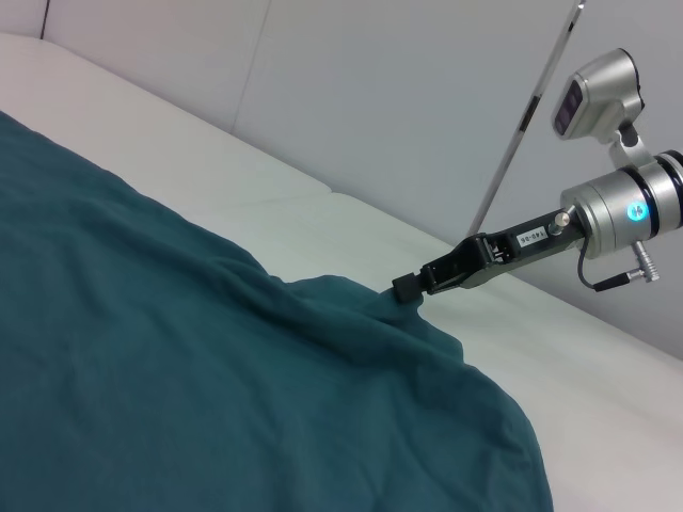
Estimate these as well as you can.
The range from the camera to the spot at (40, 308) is 37.0 cm.
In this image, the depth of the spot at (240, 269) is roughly 47.4 cm.
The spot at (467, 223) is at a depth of 82.9 cm.
